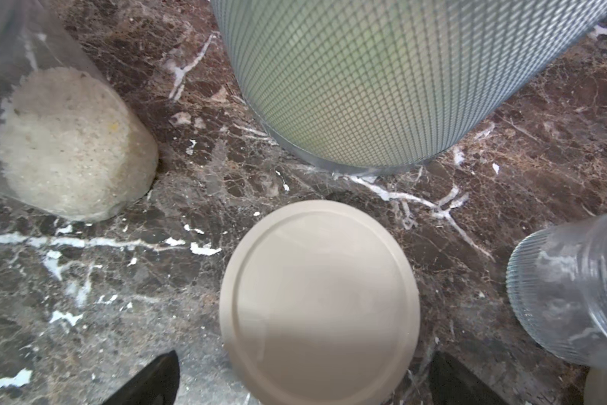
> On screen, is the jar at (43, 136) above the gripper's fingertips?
Yes.
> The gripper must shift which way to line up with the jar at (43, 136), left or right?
left
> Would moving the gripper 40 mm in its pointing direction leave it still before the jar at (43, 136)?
yes
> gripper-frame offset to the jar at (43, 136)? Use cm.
It's 11.9 cm left, 6.8 cm up and 5.6 cm forward in the gripper's frame.
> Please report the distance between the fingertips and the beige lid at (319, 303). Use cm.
That's about 2.2 cm.
